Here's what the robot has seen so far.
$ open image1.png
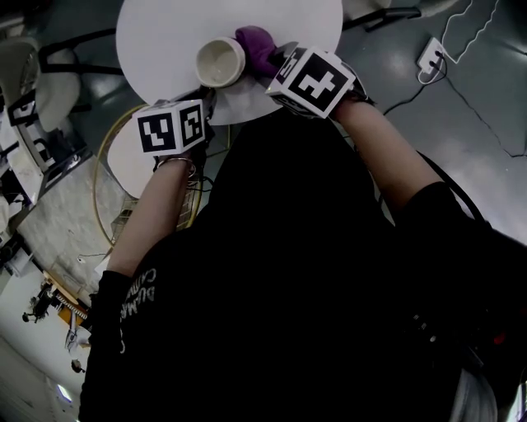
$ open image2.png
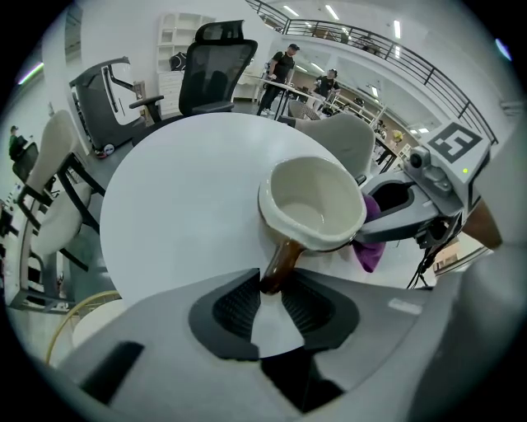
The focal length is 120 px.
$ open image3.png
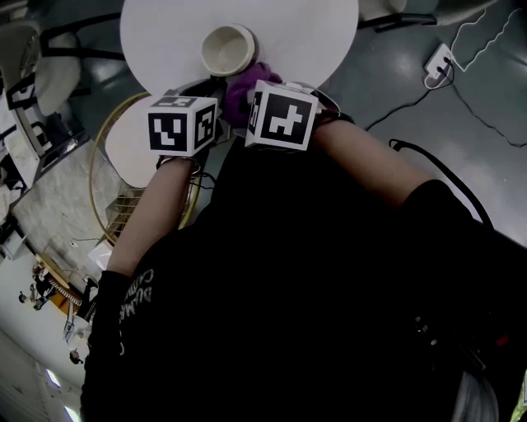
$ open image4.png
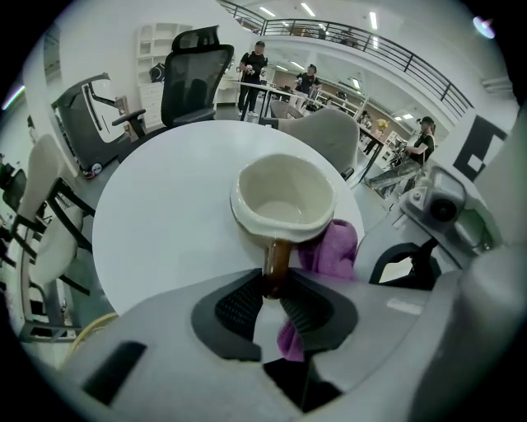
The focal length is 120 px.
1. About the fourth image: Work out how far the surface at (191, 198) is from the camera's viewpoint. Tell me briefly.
Maybe 6.5 inches.
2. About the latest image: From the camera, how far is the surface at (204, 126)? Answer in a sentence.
It's roughly 11.2 inches from the lens.
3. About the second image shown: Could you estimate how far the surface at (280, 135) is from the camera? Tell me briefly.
Maybe 12.1 inches.
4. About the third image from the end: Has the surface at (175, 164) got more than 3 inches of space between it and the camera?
Yes
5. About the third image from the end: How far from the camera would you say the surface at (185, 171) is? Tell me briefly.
About 6.7 inches from the camera.
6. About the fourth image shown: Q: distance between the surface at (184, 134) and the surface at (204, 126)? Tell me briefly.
Roughly 2.5 inches in a straight line.
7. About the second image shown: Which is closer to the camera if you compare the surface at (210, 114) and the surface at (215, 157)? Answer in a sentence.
That's the surface at (215, 157).
